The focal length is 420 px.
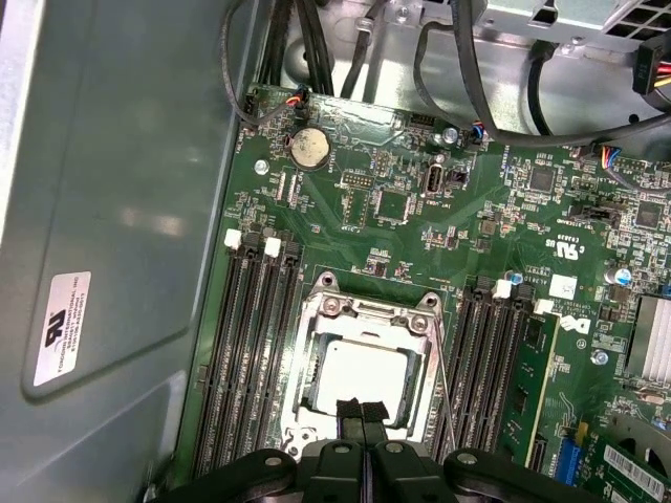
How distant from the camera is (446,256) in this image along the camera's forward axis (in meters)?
0.22

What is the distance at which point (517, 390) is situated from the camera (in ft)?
0.68

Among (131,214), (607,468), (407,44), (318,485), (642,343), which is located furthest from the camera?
(407,44)

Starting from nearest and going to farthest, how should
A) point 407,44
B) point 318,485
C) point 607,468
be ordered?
point 318,485 < point 607,468 < point 407,44

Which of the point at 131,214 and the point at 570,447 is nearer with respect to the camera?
the point at 131,214

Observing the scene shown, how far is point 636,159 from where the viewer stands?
0.707 feet

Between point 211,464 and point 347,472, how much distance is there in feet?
0.52

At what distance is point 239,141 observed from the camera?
0.22 m

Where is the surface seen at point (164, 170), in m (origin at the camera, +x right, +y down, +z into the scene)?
(-0.064, -0.033, 0.154)

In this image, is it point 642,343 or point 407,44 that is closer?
point 642,343

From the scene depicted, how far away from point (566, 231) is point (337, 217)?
0.12 meters

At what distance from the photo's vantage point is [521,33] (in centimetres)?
14.5

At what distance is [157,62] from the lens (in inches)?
5.31

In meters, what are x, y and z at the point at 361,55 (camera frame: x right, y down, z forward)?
(0.014, -0.115, 0.233)

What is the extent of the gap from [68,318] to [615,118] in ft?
0.90

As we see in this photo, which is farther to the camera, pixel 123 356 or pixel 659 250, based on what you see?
pixel 659 250

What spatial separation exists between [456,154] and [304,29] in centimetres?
10.8

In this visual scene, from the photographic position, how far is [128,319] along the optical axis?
0.15 m

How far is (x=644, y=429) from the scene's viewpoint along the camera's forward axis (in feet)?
0.57

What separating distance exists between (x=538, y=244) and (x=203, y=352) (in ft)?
0.62

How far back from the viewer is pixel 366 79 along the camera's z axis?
0.23 metres

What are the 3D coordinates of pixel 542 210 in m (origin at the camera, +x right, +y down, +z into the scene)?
(0.109, -0.025, 0.217)

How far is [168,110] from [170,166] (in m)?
0.02
